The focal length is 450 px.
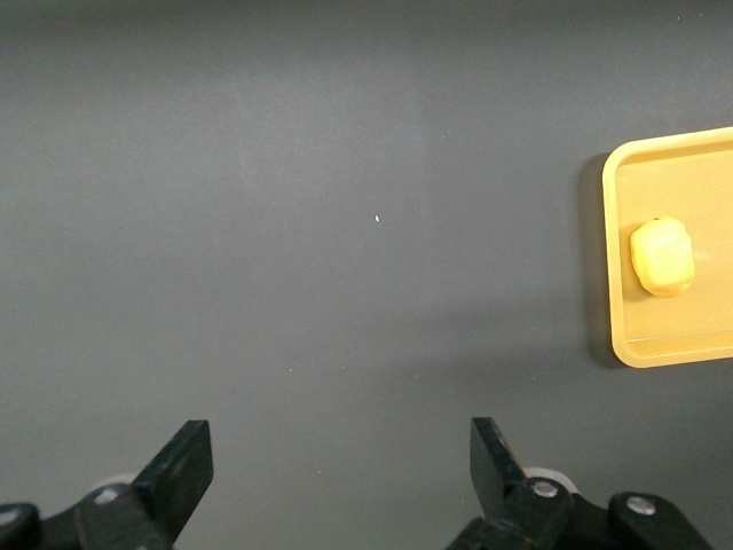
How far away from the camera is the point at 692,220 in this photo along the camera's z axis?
1.709ft

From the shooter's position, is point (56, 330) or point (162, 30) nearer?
point (162, 30)

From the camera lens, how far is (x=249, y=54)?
0.509 m

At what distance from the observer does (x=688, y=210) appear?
520mm

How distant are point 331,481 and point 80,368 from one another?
35.5cm

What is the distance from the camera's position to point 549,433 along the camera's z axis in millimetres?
561

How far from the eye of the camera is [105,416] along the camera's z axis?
574 mm

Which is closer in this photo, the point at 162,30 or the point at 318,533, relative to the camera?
the point at 162,30

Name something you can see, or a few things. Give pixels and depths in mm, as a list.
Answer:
- tray (615,264): 506 mm
- potato (661,254): 481 mm

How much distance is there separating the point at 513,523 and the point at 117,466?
644mm

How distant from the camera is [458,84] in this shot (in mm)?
508

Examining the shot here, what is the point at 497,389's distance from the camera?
555mm

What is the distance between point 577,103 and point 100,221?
1.921 ft

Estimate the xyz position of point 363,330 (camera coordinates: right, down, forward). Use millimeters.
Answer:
(-8, 62, 549)

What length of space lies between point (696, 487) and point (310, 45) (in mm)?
727

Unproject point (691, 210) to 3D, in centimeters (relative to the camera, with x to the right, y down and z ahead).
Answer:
(38.0, -8.2, 52.0)

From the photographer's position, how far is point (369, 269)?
0.539 meters
